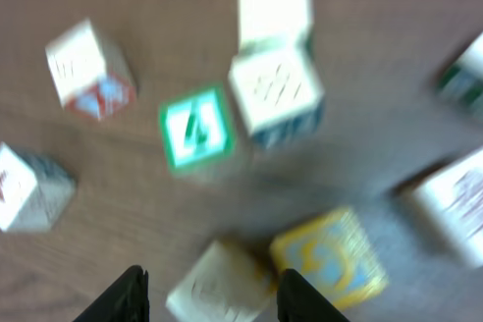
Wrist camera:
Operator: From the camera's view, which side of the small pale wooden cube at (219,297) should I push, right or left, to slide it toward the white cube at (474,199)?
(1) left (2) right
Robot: 1
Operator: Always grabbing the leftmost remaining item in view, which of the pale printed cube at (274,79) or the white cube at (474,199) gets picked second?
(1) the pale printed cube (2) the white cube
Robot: 2
